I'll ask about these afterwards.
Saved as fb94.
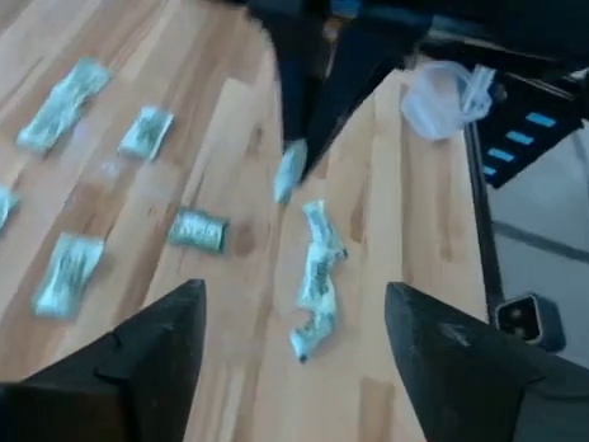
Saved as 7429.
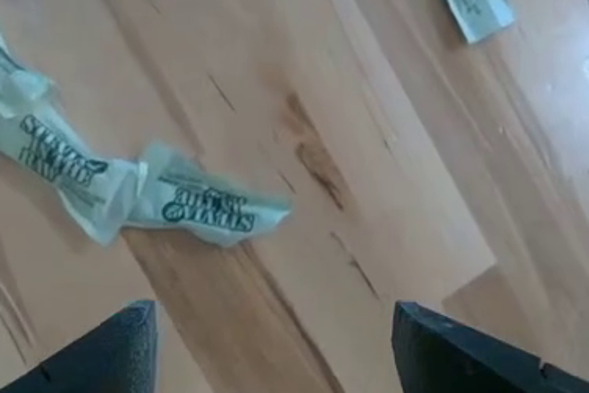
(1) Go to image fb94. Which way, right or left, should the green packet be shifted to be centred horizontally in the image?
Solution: right
